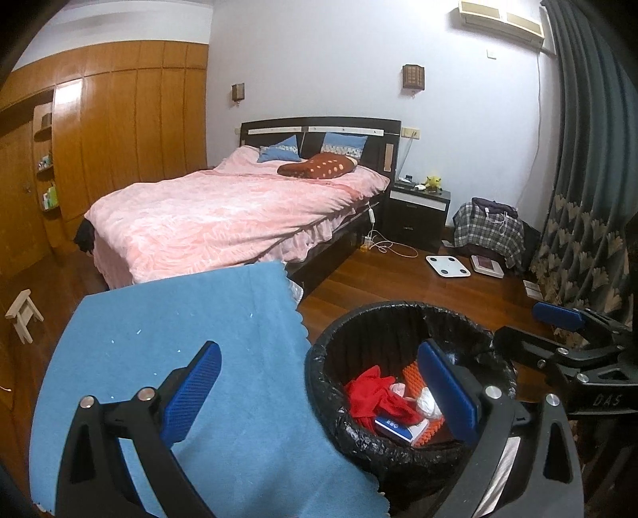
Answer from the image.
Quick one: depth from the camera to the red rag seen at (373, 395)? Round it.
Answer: 15in.
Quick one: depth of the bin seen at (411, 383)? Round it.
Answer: 17in.
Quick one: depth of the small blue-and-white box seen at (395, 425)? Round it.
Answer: 13in.
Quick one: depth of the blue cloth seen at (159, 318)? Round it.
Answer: 16in.
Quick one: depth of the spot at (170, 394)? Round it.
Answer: 3in.
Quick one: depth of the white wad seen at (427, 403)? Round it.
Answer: 13in.
